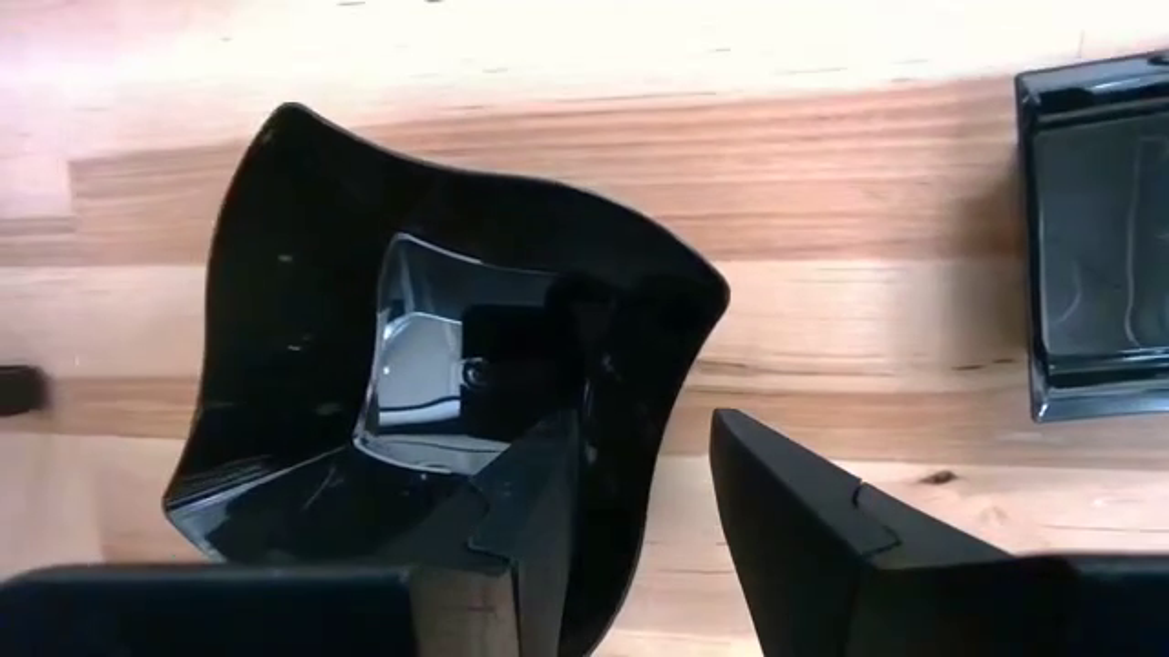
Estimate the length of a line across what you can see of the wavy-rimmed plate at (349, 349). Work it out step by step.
Physical size ≈ 11.0 cm
Edge pixels: (207, 311), (657, 457)
Apparent size = sqrt((657 - 207)^2 + (457 - 311)^2) = 473 px
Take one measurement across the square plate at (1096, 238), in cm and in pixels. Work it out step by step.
Physical size ≈ 6.4 cm
Edge pixels: (1091, 62), (1108, 414)
Apparent size = sqrt((1108 - 1091)^2 + (414 - 62)^2) = 352 px
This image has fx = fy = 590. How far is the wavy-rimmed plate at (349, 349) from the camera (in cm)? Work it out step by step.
Depth = focal length * physical size / apparent size = 590 * 11.0 / 473 = 13.7 cm
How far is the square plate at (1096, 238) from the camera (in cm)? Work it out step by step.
Depth = focal length * physical size / apparent size = 590 * 6.4 / 352 = 10.7 cm
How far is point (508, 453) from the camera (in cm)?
8.4
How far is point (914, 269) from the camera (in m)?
0.121
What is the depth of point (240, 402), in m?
0.137
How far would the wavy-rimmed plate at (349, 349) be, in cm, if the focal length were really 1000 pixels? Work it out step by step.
Depth = focal length * physical size / apparent size = 1000 * 11.0 / 473 = 23.3 cm
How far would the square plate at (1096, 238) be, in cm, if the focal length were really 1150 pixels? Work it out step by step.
Depth = focal length * physical size / apparent size = 1150 * 6.4 / 352 = 20.9 cm
